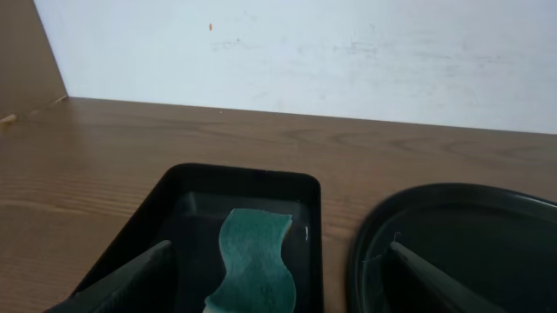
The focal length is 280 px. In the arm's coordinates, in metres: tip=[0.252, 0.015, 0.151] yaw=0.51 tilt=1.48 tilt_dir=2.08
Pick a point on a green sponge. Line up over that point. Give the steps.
Green sponge: pixel (257, 260)
Going straight down, the gripper lands: below the picture
Error right in the picture ~ -0.014 m
Error up in the picture ~ 0.104 m
Picture right, in the arm's axes = (cos(yaw), sin(yaw)) = (cos(0.51), sin(0.51)) = (0.873, 0.488)
Picture up, in the arm's axes = (-sin(yaw), cos(yaw)) = (-0.488, 0.873)
Move = error right * picture right + error up * picture up = -0.014 * (0.873, 0.488) + 0.104 * (-0.488, 0.873) = (-0.063, 0.084) m
Target = tip + move = (0.252, 0.015) + (-0.063, 0.084) = (0.189, 0.099) m
Distance to move = sqrt((-0.063)**2 + 0.084**2) = 0.105 m
Lined up before moving (within 0.02 m)? 0.105 >= 0.02, so no
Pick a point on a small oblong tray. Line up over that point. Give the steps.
Small oblong tray: pixel (174, 196)
Going straight down, the gripper lands: below the picture
Error right in the picture ~ -0.125 m
Error up in the picture ~ 0.212 m
Picture right, in the arm's axes = (cos(yaw), sin(yaw)) = (cos(0.51), sin(0.51)) = (0.873, 0.488)
Picture up, in the arm's axes = (-sin(yaw), cos(yaw)) = (-0.488, 0.873)
Move = error right * picture right + error up * picture up = -0.125 * (0.873, 0.488) + 0.212 * (-0.488, 0.873) = (-0.213, 0.124) m
Target = tip + move = (0.252, 0.015) + (-0.213, 0.124) = (0.039, 0.139) m
Distance to move = sqrt((-0.213)**2 + 0.124**2) = 0.246 m
Lined up before moving (within 0.02 m)? 0.246 >= 0.02, so no
